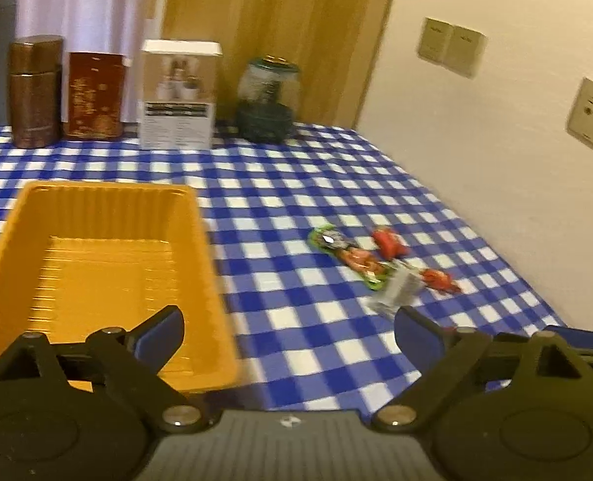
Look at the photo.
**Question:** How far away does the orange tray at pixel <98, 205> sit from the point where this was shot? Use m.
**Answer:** 0.388 metres

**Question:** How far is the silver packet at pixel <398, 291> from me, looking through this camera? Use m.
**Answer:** 0.413 metres

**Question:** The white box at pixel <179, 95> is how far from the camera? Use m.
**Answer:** 0.573 metres

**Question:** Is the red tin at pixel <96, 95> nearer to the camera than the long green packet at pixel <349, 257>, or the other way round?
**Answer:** the long green packet

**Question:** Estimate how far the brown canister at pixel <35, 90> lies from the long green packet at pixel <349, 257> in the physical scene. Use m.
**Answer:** 0.587 metres

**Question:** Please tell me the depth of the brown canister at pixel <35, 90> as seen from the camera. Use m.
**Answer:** 0.476 metres

